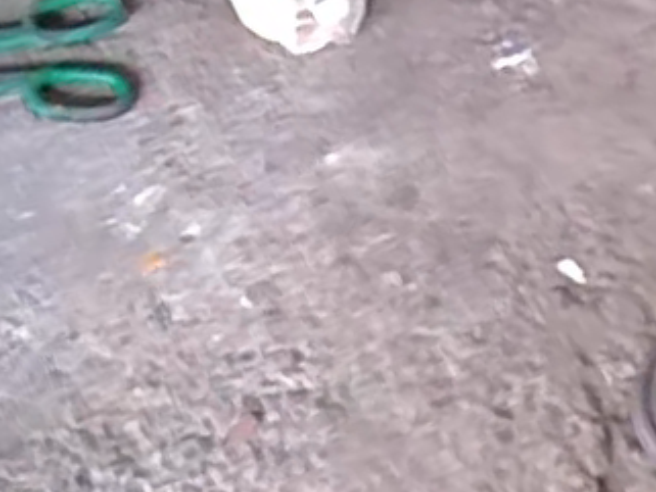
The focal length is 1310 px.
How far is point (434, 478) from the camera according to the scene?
879 mm

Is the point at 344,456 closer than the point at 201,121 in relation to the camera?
Yes

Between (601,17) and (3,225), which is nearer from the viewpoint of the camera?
(3,225)

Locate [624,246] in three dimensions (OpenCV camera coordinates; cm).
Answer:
(21.6, 0.0, 96.1)

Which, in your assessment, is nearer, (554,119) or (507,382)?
(507,382)

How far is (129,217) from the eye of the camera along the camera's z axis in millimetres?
960

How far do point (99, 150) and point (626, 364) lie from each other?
41.6 centimetres

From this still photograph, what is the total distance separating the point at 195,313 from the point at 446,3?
0.333 meters

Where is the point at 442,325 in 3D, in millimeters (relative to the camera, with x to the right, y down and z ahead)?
(81, 56, 932)

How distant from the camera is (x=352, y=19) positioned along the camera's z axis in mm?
997

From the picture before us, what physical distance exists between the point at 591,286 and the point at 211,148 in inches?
11.77

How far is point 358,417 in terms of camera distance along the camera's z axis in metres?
0.896

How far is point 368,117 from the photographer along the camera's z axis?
0.995 m

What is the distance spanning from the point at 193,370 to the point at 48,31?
30.6 centimetres

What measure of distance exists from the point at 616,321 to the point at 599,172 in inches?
4.79

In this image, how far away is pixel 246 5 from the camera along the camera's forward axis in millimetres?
1020

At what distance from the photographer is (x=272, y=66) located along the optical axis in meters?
1.005

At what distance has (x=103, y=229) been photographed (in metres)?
0.955

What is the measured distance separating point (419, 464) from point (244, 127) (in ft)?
0.947

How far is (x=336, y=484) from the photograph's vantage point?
0.877 m

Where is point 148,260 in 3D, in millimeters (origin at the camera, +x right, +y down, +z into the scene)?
(-130, 10, 946)
